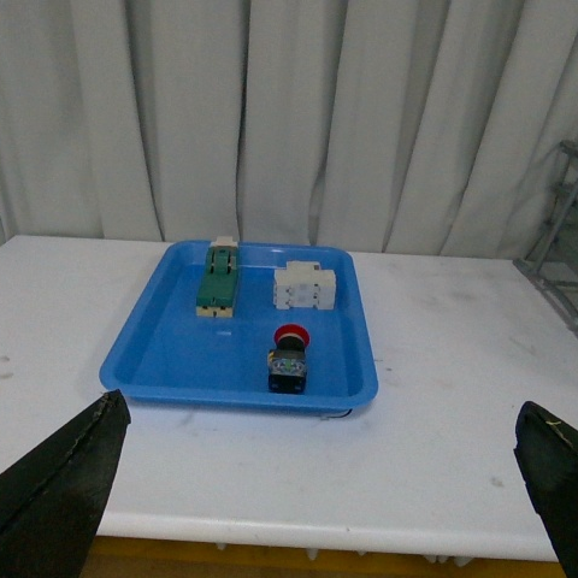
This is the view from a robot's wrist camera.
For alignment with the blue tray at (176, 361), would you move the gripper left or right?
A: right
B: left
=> B
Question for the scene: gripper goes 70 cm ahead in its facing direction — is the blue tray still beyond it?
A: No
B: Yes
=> A
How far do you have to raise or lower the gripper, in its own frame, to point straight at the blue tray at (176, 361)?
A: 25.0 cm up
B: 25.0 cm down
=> B
